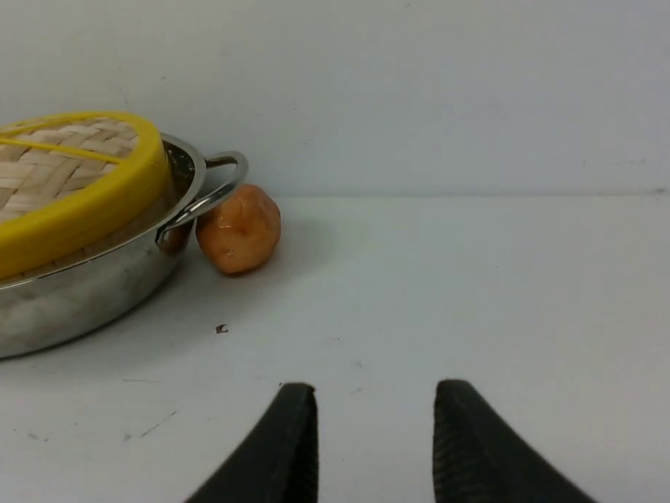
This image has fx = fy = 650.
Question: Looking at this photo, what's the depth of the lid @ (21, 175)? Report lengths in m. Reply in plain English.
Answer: Measured from the camera, the lid @ (21, 175) is 0.416 m away.

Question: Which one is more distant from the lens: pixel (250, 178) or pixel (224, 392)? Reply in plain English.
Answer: Depth comparison of pixel (250, 178) and pixel (224, 392): the farther is pixel (250, 178).

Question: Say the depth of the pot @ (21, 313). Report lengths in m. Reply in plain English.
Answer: From the lens, the pot @ (21, 313) is about 0.369 m away.

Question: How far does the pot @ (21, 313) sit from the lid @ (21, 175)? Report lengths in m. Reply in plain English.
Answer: Going straight from the lid @ (21, 175) to the pot @ (21, 313) covers 0.097 m.

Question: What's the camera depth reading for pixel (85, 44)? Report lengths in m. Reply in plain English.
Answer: From the viewpoint of this photo, pixel (85, 44) is 0.543 m away.

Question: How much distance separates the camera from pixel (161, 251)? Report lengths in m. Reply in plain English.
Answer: Judging by eye, pixel (161, 251) is 0.417 m from the camera.

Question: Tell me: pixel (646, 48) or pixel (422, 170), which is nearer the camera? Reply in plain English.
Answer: Depth-wise, of pixel (646, 48) and pixel (422, 170), the nearer is pixel (646, 48).

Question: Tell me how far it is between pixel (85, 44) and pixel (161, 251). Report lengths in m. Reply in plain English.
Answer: Measured point to point, pixel (85, 44) and pixel (161, 251) are 0.229 m apart.

